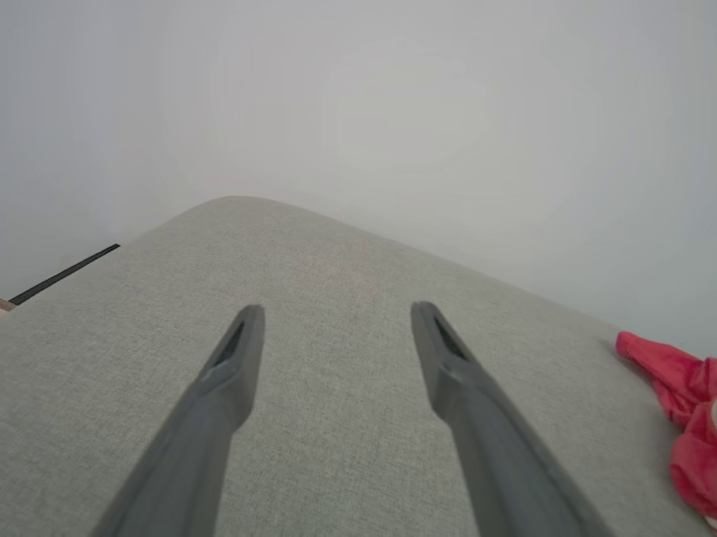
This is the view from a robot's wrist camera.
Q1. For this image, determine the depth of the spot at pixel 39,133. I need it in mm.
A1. Close to 584 mm.

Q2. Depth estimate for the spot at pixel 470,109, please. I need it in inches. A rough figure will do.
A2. Somewhere near 24 in.

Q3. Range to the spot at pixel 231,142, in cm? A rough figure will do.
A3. Estimated at 70 cm.

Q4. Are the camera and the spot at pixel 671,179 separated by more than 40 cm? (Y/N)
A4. Y.

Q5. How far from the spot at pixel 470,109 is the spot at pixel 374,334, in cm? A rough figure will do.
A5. It comes to 45 cm.

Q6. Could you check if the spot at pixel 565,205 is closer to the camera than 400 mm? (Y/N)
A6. N.

